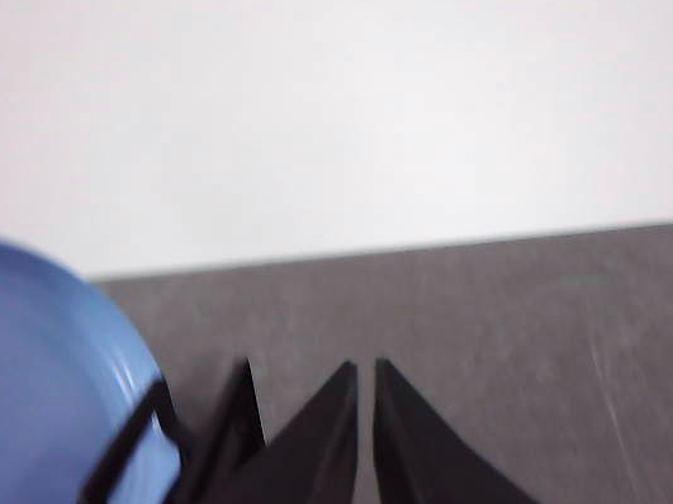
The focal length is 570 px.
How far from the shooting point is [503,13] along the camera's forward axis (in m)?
0.636

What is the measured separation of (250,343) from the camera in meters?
0.554

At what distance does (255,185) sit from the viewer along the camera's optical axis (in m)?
0.732

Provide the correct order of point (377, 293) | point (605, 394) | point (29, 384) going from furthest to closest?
point (377, 293)
point (605, 394)
point (29, 384)

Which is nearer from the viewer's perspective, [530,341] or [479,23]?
[530,341]

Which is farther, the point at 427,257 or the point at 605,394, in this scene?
the point at 427,257

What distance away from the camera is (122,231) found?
76.7cm

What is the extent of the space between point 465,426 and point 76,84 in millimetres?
591

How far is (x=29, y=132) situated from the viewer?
28.42 inches

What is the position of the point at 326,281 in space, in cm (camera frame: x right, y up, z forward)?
(-1.2, -3.6, 68.2)

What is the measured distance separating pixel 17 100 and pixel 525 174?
2.056ft

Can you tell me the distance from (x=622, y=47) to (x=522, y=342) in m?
0.389

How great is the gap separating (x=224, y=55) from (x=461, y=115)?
0.948 feet

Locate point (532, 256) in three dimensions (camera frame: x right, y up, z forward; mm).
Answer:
(235, -5, 675)

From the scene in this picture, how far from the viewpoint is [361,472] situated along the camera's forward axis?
0.366 meters

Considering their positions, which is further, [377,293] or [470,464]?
[377,293]

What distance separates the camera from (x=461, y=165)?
708 millimetres

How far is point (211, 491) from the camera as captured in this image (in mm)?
300

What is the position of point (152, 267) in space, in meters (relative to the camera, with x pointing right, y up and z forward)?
(-0.246, -0.021, 0.782)

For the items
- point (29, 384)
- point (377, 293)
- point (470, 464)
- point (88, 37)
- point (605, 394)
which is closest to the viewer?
point (470, 464)

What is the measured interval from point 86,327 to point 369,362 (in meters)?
0.225

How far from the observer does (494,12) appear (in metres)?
0.636
